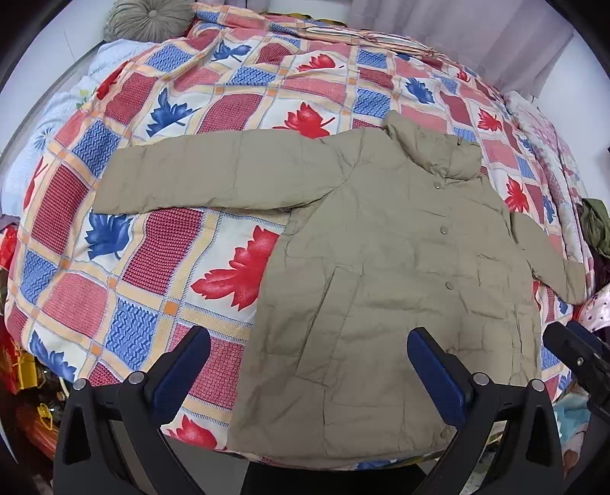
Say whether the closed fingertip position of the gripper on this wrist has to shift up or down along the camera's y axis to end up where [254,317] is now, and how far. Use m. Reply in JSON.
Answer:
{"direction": "down", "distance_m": 0.035}

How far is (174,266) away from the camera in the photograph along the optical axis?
302mm

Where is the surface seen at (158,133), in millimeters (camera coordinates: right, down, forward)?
(-305, -261, 360)

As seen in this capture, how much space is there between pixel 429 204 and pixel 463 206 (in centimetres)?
9.4

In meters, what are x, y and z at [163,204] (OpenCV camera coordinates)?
(-0.222, -0.089, 0.310)

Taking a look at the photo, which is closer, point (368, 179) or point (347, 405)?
point (347, 405)

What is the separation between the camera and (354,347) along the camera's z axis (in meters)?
0.28

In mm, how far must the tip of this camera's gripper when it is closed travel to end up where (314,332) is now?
159

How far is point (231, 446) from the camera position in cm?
20.2

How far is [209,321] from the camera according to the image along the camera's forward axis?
0.966 ft

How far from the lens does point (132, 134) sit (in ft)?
1.13

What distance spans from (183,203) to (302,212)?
7.04 inches

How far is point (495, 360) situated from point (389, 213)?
1.056 feet

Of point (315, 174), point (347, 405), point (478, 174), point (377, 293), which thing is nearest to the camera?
point (347, 405)

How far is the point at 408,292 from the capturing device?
308mm

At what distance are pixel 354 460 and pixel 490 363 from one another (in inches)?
10.46

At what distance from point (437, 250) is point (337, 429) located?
30.5 centimetres

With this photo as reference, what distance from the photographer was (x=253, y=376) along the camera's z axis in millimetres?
245

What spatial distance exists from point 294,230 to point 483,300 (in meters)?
0.34

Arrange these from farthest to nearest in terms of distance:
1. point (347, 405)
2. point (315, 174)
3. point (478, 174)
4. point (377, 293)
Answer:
point (478, 174) > point (315, 174) > point (377, 293) > point (347, 405)

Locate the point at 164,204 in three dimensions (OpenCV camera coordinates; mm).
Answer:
(-220, -88, 309)

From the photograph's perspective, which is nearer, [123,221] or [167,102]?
[123,221]

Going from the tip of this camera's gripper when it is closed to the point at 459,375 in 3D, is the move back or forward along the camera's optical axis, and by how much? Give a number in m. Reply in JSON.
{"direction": "back", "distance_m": 0.063}

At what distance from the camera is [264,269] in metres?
0.32

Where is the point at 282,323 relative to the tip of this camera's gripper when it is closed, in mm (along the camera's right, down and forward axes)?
(-30, 39, 143)

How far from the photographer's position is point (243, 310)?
30.3cm

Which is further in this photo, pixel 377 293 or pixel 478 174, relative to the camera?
pixel 478 174
